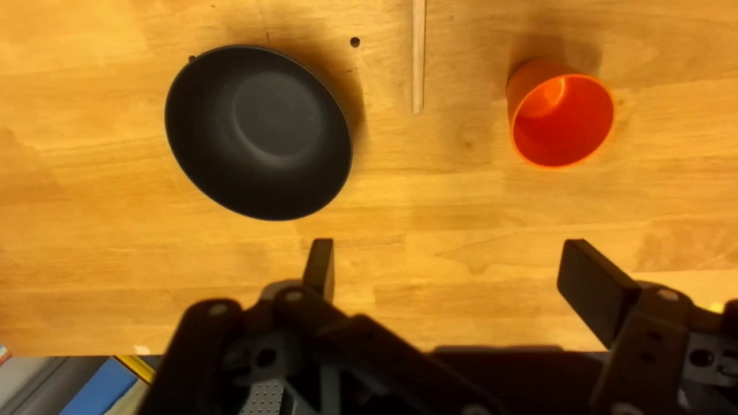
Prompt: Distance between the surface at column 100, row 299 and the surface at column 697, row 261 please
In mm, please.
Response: 815

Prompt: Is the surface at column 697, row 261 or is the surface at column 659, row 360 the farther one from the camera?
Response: surface at column 697, row 261

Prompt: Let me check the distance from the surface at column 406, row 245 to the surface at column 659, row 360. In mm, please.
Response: 441

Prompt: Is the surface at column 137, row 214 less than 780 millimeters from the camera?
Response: yes

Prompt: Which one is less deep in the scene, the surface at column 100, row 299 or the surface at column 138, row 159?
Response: surface at column 138, row 159

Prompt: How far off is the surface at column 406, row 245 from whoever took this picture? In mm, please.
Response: 524

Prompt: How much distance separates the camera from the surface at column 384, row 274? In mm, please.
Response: 554

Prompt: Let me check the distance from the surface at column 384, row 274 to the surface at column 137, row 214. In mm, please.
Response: 325

